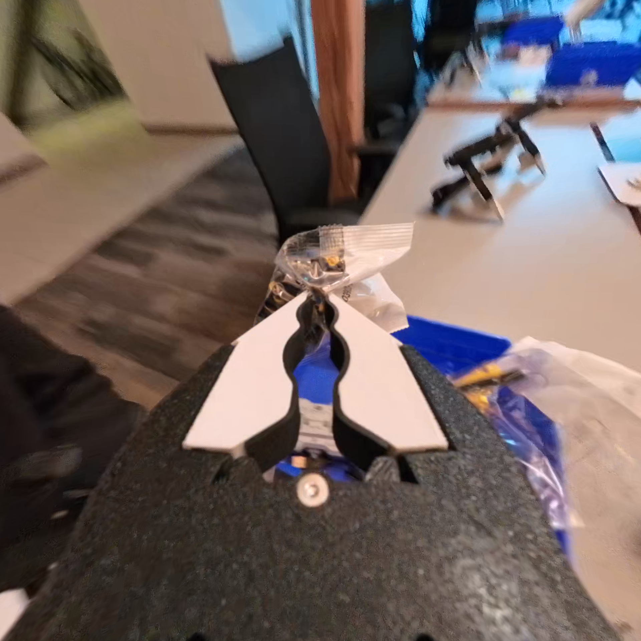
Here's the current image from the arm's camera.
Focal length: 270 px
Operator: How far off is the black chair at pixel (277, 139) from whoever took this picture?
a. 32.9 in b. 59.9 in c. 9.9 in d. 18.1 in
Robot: a.
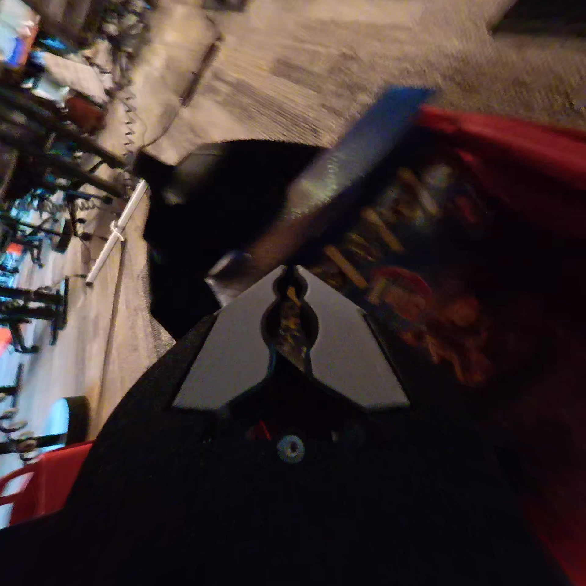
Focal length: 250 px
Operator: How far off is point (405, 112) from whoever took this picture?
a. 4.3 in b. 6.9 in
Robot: b.
